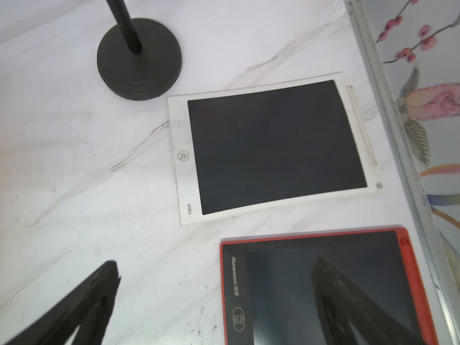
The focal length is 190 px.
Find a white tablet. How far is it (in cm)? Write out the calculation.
Location: (270, 147)
Endpoints: (174, 161), (364, 128)
Span in pixels = sqrt((364 - 174)**2 + (161 - 128)**2) = 193 px
Actual span ~ 26.1 cm
Distance = focal length * actual span / span in pixels = 190 * 26.1 / 193 = 25.7 cm
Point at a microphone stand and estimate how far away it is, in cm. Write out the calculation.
Location: (139, 60)
Endpoints: (99, 45), (182, 59)
Span in pixels = sqrt((182 - 99)**2 + (59 - 45)**2) = 84 px
Actual span ~ 11.4 cm
Distance = focal length * actual span / span in pixels = 190 * 11.4 / 84 = 25.8 cm
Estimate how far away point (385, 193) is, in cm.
24.6
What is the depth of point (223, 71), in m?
0.274
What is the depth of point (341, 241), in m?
0.227
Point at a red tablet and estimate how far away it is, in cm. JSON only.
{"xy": [324, 283], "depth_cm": 8.7}
